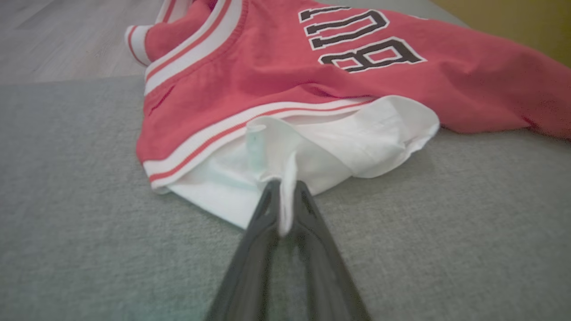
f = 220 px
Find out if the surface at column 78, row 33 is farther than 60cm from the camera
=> Yep.
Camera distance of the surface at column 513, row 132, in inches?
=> Its depth is about 7in.
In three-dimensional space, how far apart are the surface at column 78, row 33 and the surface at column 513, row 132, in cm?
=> approx 142cm
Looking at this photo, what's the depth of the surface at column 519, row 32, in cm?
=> Estimated at 45cm.
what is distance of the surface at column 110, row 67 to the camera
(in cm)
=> About 77cm.
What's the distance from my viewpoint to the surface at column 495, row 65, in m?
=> 0.15m, roughly.
